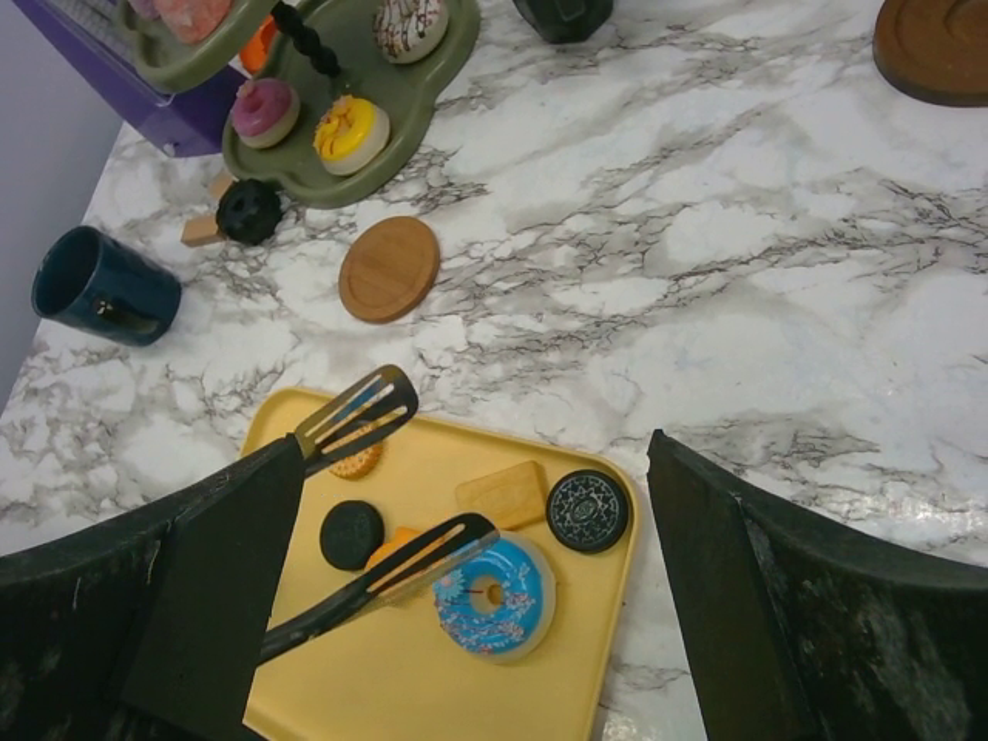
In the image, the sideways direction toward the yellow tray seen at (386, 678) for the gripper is left.
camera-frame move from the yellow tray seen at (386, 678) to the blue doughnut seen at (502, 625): 70 mm to the right, 54 mm up and 50 mm back
